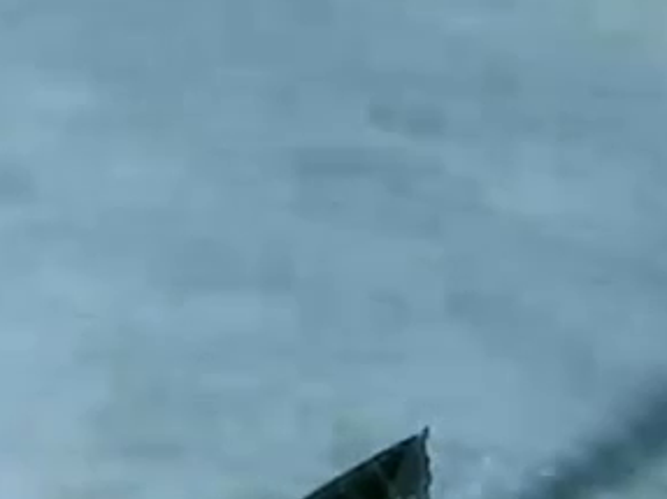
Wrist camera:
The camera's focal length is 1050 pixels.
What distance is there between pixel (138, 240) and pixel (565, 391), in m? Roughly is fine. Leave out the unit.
0.07
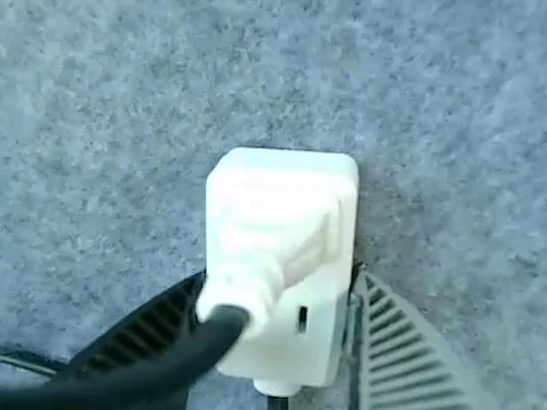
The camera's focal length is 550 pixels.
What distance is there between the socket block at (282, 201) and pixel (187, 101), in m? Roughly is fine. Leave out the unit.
0.03
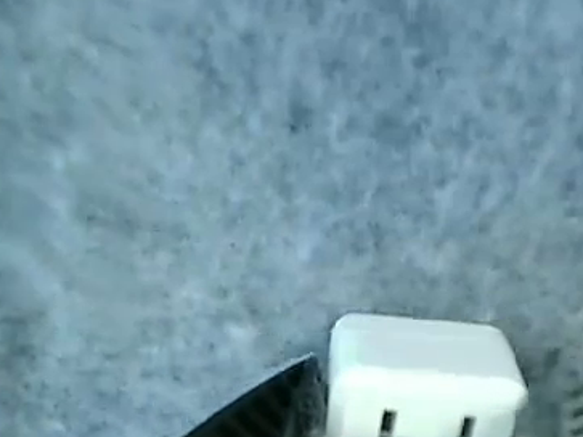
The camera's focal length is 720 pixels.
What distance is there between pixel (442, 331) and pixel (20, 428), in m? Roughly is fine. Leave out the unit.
0.07
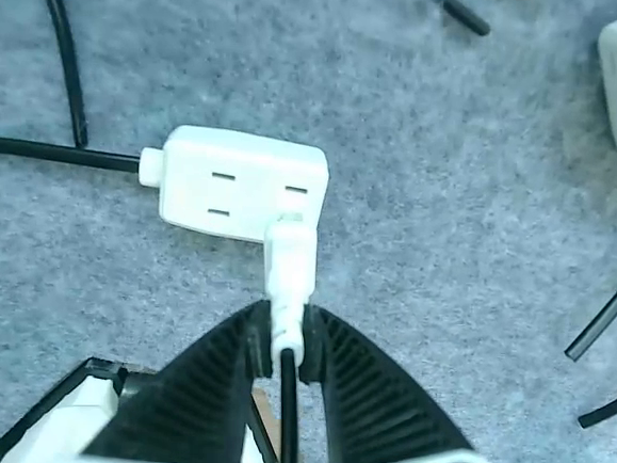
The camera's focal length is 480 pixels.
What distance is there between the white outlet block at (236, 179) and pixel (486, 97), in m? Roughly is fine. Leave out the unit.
0.08
